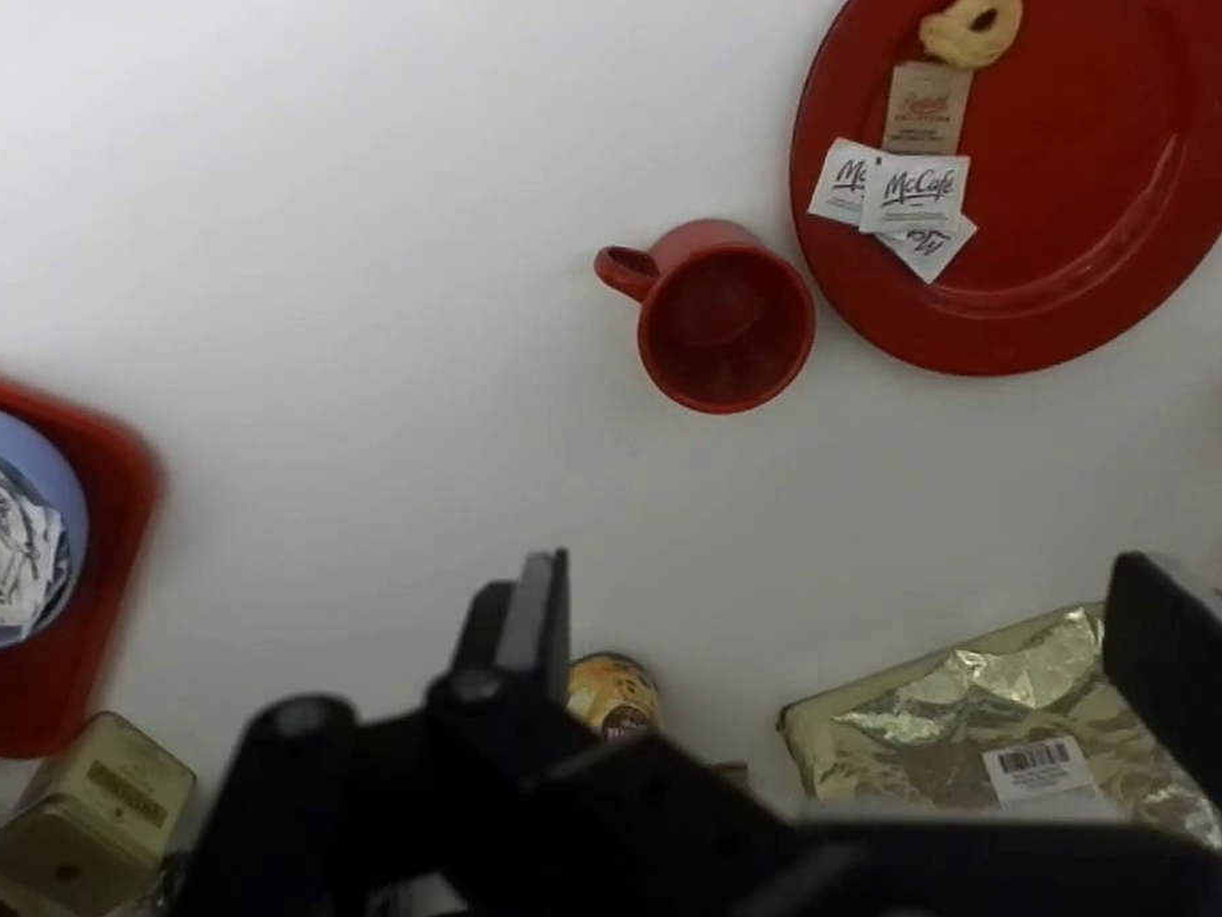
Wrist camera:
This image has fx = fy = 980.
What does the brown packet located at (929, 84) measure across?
Around 4 centimeters across.
